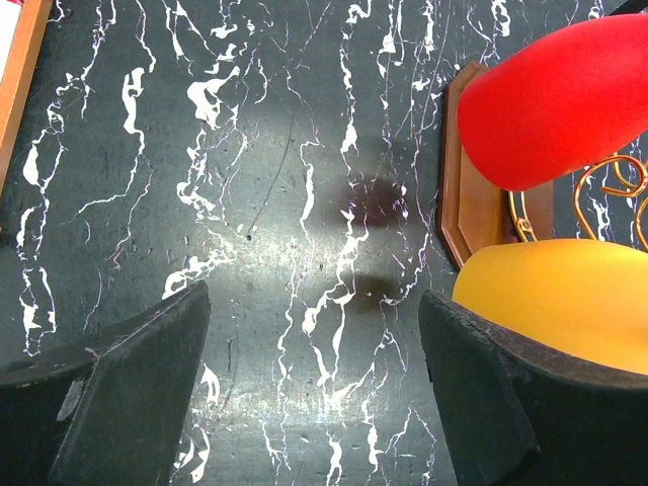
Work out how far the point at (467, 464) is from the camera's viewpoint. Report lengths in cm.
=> 9.9
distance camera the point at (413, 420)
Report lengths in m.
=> 0.340
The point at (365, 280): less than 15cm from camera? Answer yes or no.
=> no
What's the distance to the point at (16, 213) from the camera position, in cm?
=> 26.0
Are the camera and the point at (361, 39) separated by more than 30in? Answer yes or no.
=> no
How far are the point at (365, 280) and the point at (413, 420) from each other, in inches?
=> 5.0
